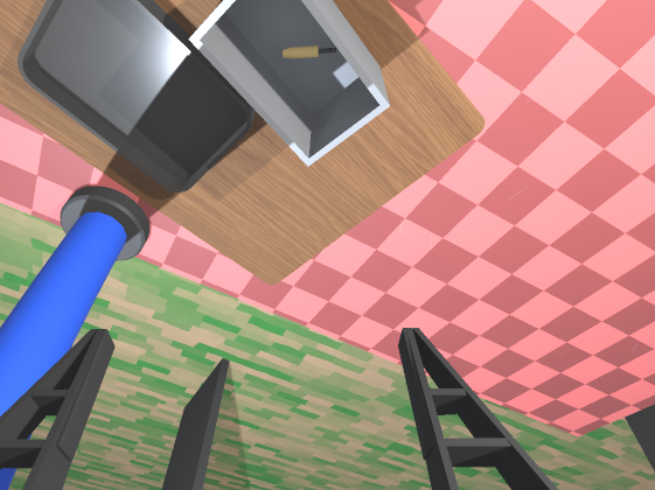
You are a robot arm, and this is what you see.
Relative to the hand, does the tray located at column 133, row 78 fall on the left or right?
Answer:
The lateral correction needed for the tray located at column 133, row 78 is to the left.
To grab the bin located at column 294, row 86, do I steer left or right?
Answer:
Aligning the TCP with the bin located at column 294, row 86 requires a shift to the right.
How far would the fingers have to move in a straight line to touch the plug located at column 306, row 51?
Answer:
The Euclidean distance from the gripper fingertips to the plug located at column 306, row 51 is 286 mm.
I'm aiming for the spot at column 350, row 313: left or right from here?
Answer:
To reach the spot at column 350, row 313, the hand has to go right.
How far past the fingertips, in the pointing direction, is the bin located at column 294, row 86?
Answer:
Counting only the direction the gripper points, the bin located at column 294, row 86 is ahead of the jaw tips by 293 mm.
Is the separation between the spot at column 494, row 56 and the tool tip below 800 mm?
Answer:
yes
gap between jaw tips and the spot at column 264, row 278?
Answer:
The gap between the jaw tips and the spot at column 264, row 278 is about 405 mm.
